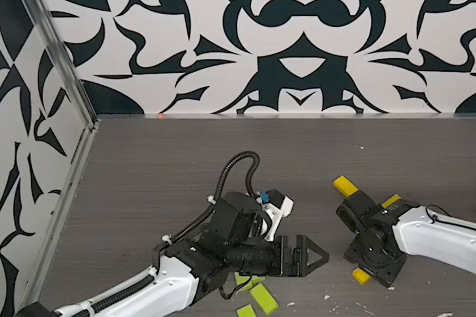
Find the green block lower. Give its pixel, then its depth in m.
(260, 293), 0.902 m
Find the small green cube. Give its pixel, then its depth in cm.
(245, 313), 88.0 cm
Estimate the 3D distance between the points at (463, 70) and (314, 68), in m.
0.391
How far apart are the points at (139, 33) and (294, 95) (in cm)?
42.6
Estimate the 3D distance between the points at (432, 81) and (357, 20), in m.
0.290
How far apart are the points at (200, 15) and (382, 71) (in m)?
0.482
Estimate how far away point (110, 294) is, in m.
0.513
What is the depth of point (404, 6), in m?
1.019
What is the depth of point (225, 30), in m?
1.066
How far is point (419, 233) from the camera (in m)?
0.630
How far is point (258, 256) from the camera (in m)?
0.711
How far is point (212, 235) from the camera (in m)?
0.663
